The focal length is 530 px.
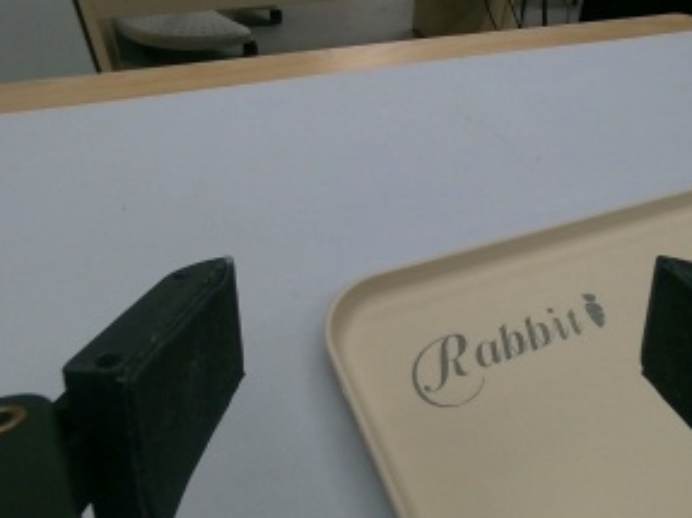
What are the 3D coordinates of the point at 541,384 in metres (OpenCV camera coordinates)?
(0.081, 0.052, 0.209)

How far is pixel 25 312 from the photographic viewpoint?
0.24 m

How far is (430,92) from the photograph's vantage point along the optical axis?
40.1 cm

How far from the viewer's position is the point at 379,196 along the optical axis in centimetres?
30.4

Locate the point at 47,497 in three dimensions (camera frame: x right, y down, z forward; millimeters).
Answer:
(-29, 23, 53)

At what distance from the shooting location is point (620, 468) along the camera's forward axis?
0.603 feet

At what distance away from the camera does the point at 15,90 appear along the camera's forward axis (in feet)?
1.45

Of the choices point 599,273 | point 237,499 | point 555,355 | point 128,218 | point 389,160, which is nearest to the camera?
point 237,499

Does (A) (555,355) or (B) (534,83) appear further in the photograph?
(B) (534,83)

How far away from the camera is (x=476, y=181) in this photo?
31.5 centimetres

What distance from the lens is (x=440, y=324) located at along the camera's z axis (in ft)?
0.76

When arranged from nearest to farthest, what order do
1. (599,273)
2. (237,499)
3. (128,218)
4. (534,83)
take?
1. (237,499)
2. (599,273)
3. (128,218)
4. (534,83)

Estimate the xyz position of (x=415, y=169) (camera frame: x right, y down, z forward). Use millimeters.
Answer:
(44, -55, 323)

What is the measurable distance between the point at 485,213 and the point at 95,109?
27.6 centimetres

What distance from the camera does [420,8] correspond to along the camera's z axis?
1998 mm

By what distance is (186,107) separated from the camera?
0.38 m

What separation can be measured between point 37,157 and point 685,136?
434 mm

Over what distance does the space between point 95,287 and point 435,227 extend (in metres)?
0.17

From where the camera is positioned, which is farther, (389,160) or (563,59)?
(563,59)

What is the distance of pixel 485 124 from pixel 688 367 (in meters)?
0.31

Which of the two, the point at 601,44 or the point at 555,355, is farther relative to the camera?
the point at 601,44

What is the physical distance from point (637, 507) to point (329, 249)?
0.566ft

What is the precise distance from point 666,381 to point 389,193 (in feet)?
0.74
